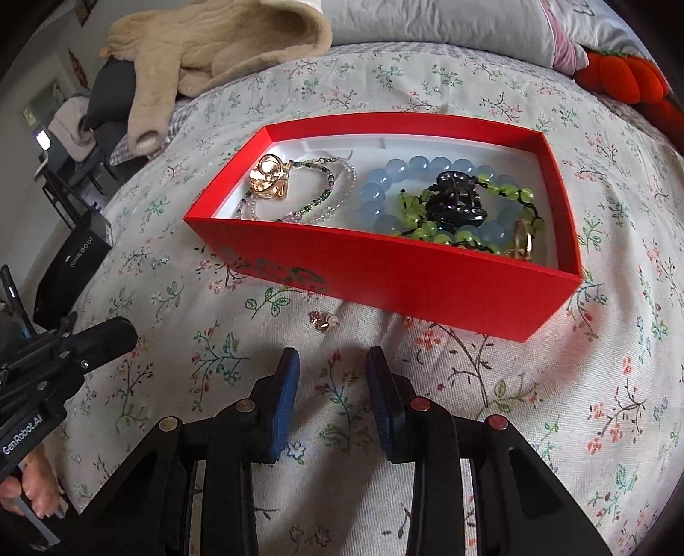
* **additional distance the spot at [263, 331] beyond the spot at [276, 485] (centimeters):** 5
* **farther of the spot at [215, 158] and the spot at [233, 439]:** spot at [215, 158]
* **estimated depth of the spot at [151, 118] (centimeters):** 52
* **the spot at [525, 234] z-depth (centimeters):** 8
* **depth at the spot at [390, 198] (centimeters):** 11
